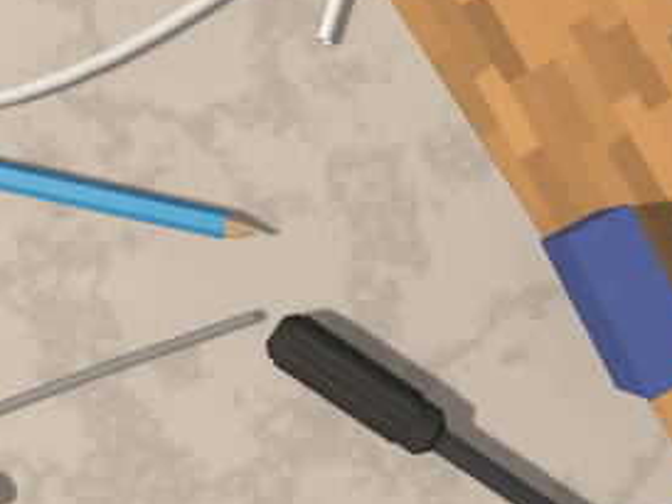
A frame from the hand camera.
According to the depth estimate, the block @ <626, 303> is 226 mm from the camera.
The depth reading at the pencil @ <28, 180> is 236 mm.
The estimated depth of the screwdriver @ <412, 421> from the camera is 231 mm.
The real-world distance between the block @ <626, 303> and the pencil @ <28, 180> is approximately 168 mm.
